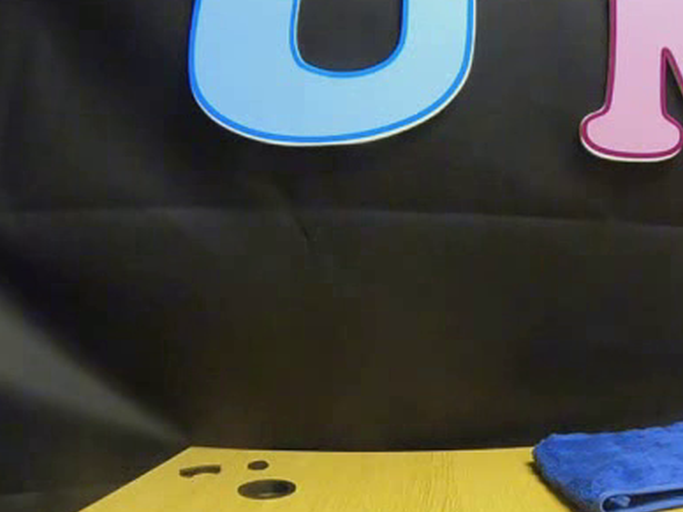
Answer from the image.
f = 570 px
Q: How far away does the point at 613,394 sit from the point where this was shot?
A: The camera sees the point at 613,394 at a depth of 22.2in.
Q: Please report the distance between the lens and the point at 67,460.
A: The point at 67,460 appears at a camera distance of 22.7in.
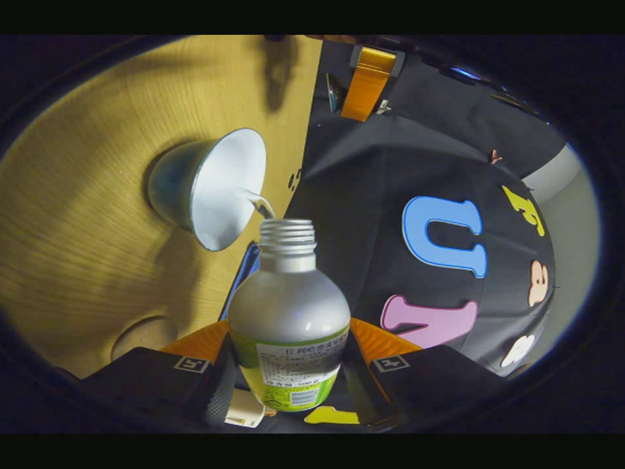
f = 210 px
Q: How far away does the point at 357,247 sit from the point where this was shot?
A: The camera sees the point at 357,247 at a depth of 21.6in.
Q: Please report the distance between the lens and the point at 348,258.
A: The point at 348,258 appears at a camera distance of 21.5in.
